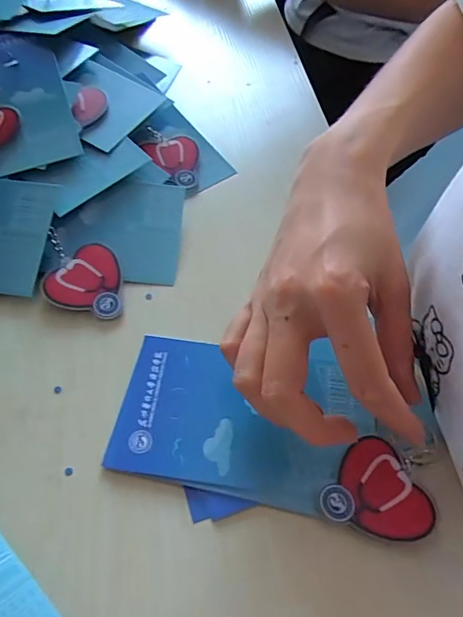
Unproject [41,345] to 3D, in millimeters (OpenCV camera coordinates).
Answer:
(-114, 22, 275)

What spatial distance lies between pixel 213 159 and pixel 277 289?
20.2 cm

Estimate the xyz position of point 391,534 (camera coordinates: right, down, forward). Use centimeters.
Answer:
(7.4, 10.6, 22.4)

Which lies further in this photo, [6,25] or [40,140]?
[6,25]

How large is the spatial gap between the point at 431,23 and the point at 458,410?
26.0 centimetres

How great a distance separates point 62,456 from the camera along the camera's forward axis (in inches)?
9.50

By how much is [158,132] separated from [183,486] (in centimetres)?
28.1

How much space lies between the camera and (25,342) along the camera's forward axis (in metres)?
0.28

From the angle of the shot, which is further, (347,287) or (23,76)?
(23,76)

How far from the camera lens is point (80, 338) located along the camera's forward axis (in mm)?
281

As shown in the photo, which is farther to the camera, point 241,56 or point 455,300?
point 241,56

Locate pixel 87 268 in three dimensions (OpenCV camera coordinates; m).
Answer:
(-0.094, -0.026, 0.302)

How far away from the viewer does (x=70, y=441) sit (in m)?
0.25

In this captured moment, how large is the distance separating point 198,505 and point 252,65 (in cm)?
62.1

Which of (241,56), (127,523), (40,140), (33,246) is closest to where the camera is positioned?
(127,523)

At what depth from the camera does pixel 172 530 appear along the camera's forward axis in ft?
0.74

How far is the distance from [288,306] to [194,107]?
1.896ft

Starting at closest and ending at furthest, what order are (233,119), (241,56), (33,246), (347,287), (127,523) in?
(347,287)
(127,523)
(33,246)
(241,56)
(233,119)

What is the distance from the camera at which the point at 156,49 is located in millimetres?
561

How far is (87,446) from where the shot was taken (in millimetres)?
246

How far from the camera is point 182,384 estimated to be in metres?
0.26

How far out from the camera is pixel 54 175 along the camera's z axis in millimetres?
324

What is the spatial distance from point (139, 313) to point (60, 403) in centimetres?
7.2
